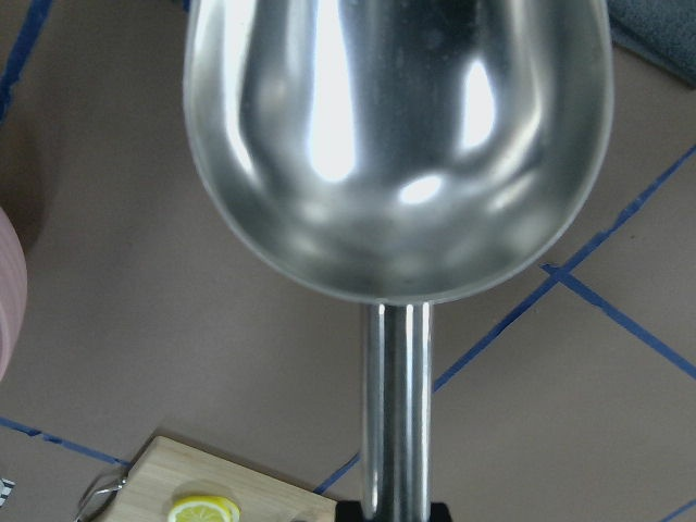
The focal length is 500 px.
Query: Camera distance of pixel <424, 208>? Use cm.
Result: Its depth is about 12.9 centimeters.
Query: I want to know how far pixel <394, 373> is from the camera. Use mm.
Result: I'd say 114 millimeters.
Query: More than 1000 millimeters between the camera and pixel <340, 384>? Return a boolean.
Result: False
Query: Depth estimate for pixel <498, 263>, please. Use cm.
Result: Roughly 12.7 centimeters from the viewpoint.
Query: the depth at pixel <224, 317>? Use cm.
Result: 40.4 centimeters from the camera.
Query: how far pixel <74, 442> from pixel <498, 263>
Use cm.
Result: Just about 47.9 centimeters.
